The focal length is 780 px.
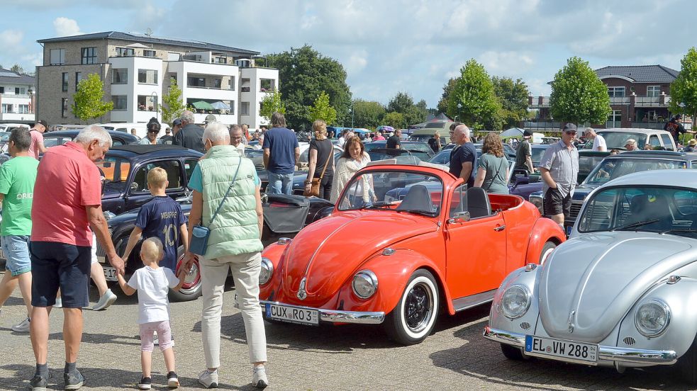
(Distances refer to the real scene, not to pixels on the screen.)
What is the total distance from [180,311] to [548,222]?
14.5 ft

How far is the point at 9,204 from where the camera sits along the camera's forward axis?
7215mm

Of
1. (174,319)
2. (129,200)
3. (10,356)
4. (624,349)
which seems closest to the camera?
(624,349)

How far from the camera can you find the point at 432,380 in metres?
6.08

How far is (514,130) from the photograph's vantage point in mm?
57250

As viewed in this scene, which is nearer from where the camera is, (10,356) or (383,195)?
(10,356)

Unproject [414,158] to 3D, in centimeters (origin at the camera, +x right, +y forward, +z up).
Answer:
(181, 2136, 102)

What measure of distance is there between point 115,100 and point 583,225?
7705cm

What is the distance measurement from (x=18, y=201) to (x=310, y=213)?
4.31 m

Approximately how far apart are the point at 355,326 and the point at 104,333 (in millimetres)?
2481

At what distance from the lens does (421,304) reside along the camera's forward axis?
24.0 feet

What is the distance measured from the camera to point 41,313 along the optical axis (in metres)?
5.77

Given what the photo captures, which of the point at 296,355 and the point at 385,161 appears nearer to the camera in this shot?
the point at 296,355

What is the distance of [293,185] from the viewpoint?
53.1 ft

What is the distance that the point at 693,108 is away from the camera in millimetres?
73438

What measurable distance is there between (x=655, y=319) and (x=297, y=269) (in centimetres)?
314

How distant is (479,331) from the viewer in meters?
7.86

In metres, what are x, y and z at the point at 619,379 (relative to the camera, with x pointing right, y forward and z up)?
(2.14, 6.15, -1.45)

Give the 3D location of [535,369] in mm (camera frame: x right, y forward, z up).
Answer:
(1536, 6398, -1428)

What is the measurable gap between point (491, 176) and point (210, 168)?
5945 millimetres

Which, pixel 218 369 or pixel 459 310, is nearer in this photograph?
pixel 218 369

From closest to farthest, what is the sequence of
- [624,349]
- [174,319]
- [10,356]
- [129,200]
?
1. [624,349]
2. [10,356]
3. [174,319]
4. [129,200]

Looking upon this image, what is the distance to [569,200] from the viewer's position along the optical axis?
11.7m
